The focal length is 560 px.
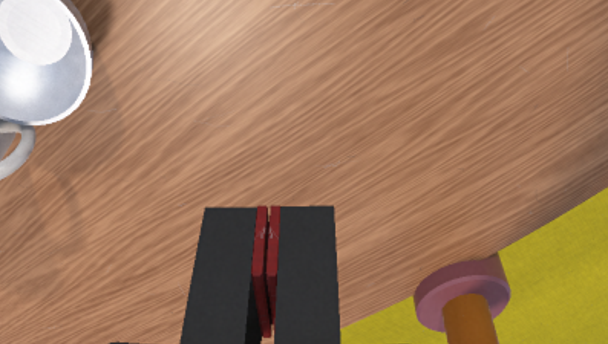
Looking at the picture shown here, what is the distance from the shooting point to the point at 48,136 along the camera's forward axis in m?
0.38

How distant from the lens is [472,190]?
1.387 ft

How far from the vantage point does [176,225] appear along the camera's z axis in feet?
1.45

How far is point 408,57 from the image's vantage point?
345 mm

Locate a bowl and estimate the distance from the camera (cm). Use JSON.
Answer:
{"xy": [17, 48], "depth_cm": 32.9}

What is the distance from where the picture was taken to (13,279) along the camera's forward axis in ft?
1.63

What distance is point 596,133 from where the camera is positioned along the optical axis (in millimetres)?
390

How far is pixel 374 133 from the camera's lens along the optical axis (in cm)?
38.4
